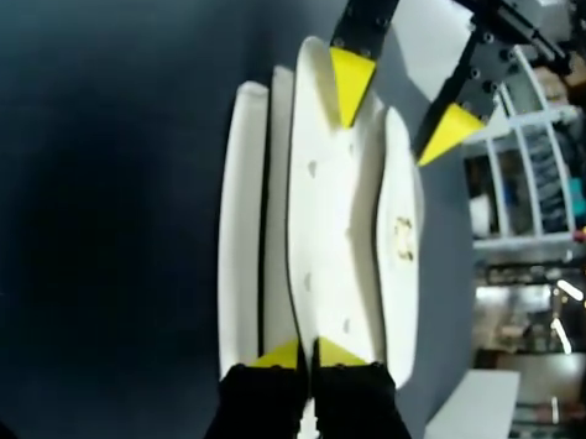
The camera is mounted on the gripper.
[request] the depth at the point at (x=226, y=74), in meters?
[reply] Approx. 0.15 m
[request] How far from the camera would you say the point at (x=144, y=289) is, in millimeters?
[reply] Approx. 107 mm
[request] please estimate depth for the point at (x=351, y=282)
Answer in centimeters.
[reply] Approx. 12 cm
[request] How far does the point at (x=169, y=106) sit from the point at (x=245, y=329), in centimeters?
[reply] Approx. 13 cm
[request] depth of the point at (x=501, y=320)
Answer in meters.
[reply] Approx. 2.85 m
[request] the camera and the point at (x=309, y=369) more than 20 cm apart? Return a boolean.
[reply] False
